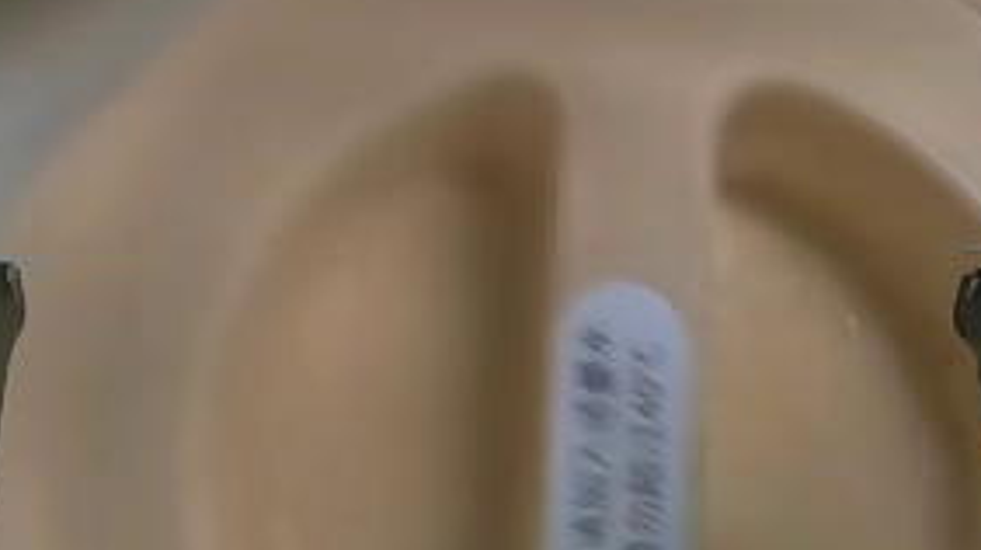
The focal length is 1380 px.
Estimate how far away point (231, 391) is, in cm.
14.1
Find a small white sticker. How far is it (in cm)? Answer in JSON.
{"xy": [627, 503], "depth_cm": 12.3}
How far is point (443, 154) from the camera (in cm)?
14.3
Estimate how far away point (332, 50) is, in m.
0.148
